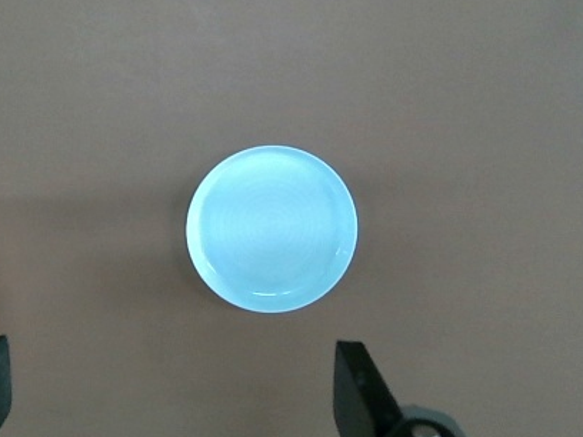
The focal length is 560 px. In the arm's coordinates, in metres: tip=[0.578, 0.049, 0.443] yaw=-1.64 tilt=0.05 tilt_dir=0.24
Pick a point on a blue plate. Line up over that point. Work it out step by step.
Blue plate: at (272, 214)
Where the gripper would land: (206, 180)
Error right in the picture ≈ 0.072 m
Error up in the picture ≈ -0.041 m
Picture right, in the arm's axes = (cos(yaw), sin(yaw)) = (cos(-1.64), sin(-1.64)) = (-0.069, -0.998)
Picture up, in the arm's axes = (-sin(yaw), cos(yaw)) = (0.998, -0.069)
Move = error right × picture right + error up × picture up = 0.072 × (-0.069, -0.998) + (-0.041) × (0.998, -0.069) = (-0.046, -0.069) m
Target = tip + move = (0.578, 0.049) + (-0.046, -0.069) = (0.532, -0.020) m
Distance to move = √((-0.046)² + (-0.069)²) = 0.083 m
Lined up already (within 0.02 m)? 0.083 ≥ 0.02, so no
